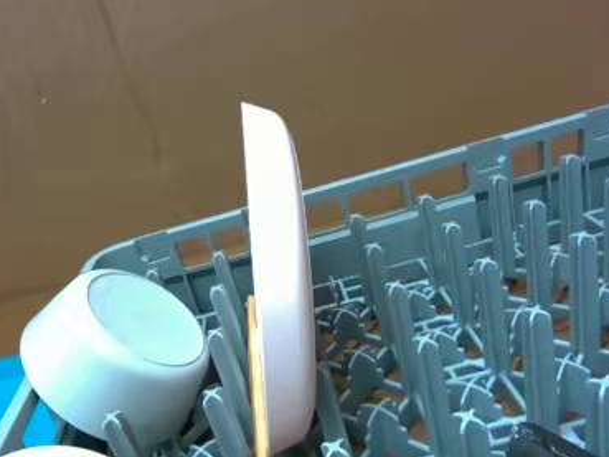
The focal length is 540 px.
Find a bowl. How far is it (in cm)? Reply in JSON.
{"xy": [118, 355], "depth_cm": 29.4}
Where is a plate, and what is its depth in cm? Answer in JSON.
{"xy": [274, 273], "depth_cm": 19.5}
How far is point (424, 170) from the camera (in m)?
0.428
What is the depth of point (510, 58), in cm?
52.5
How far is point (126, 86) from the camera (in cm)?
57.3
